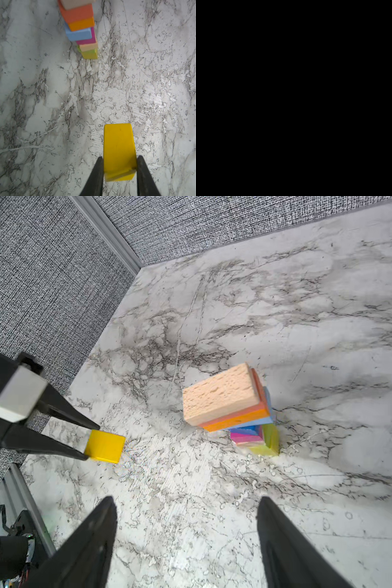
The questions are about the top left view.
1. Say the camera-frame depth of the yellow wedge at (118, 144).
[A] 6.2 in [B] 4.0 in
[B] 4.0 in
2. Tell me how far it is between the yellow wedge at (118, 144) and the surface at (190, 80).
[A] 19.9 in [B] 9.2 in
[B] 9.2 in
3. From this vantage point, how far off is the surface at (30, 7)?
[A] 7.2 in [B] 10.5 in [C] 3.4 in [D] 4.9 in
[B] 10.5 in
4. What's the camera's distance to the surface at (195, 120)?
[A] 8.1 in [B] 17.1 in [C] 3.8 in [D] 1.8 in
[A] 8.1 in
